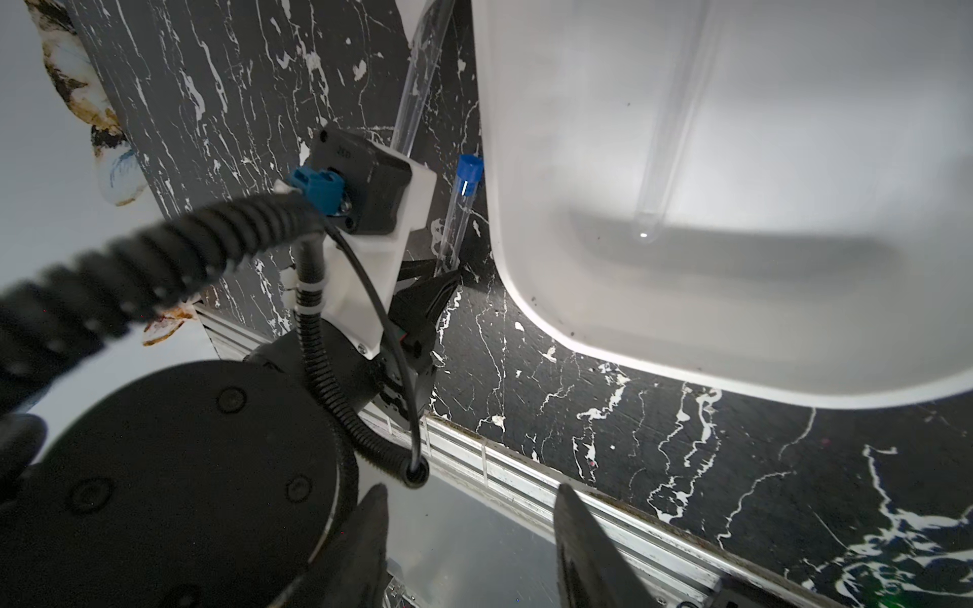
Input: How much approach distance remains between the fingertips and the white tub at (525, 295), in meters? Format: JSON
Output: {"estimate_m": 0.088}
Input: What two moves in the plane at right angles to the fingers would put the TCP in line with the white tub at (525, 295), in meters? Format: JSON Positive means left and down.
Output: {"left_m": -0.025, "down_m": -0.019}
